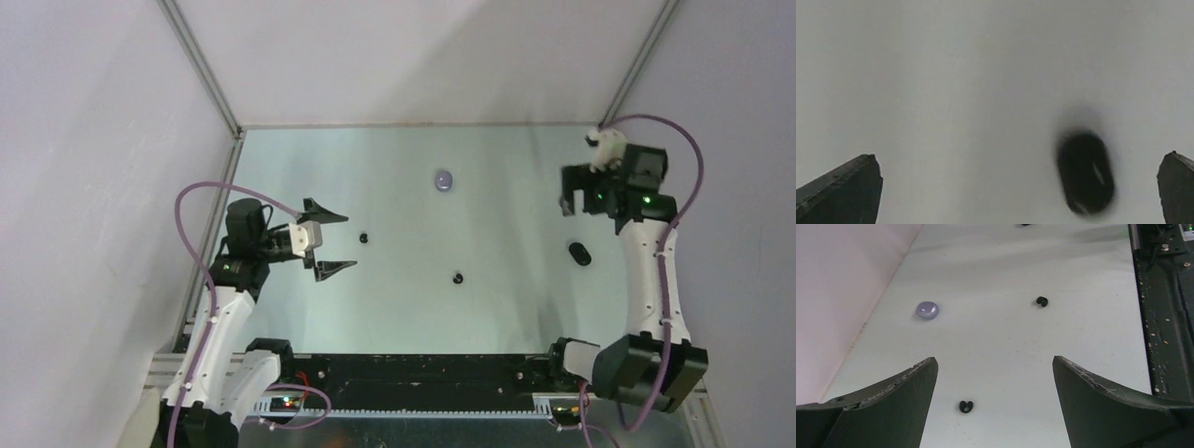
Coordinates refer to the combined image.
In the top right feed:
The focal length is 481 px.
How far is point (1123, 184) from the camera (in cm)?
36.9
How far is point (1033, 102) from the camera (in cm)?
36.4
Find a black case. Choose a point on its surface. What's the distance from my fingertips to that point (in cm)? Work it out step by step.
Where the fingertips would meet: at (1018, 163), depth ≈ 14.9 cm
Black case: at (1086, 172), depth ≈ 34.9 cm
Forward = object depth − fingertip depth = 34.9 − 14.9 = 20.0 cm
Right of the fingertips ≈ 4.8 cm
Down from the fingertips ≈ 3.0 cm
Straight-line distance = √(forward² + right² + down²) = √(20.0² + 4.8² + 3.0²) = 20.8 cm
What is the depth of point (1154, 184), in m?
0.371
